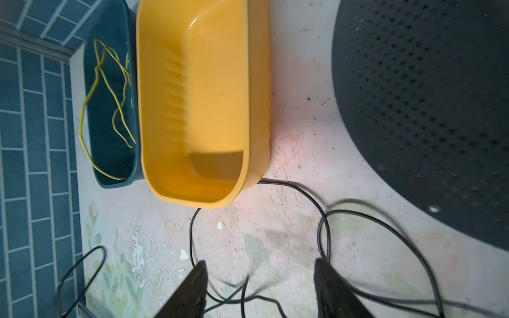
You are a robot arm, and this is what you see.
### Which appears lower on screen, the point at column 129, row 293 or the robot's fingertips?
The point at column 129, row 293 is lower in the picture.

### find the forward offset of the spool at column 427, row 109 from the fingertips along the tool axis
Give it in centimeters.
It's 3.0 cm.

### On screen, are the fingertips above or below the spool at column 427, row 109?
In the photo, the fingertips are below the spool at column 427, row 109.

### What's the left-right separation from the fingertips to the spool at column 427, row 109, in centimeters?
Just about 8.6 cm to the right.

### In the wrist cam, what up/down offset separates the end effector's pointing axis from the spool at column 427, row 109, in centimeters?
Looks like 7.1 cm up.

